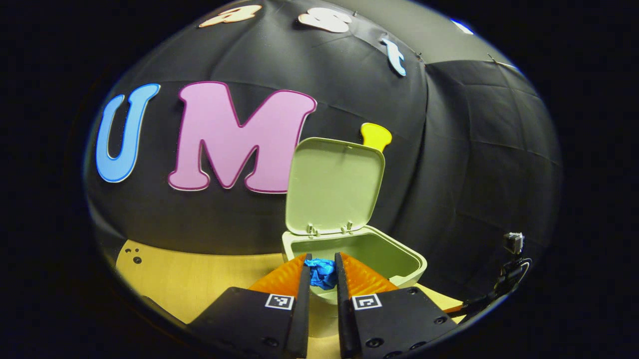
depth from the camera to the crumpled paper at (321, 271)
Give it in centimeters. 11.7
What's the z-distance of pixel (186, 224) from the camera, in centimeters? 32.7
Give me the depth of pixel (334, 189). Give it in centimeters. 28.4
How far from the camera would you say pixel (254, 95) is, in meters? 0.302
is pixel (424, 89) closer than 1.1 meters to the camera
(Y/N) Y.
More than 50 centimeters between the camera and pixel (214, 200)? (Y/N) N.
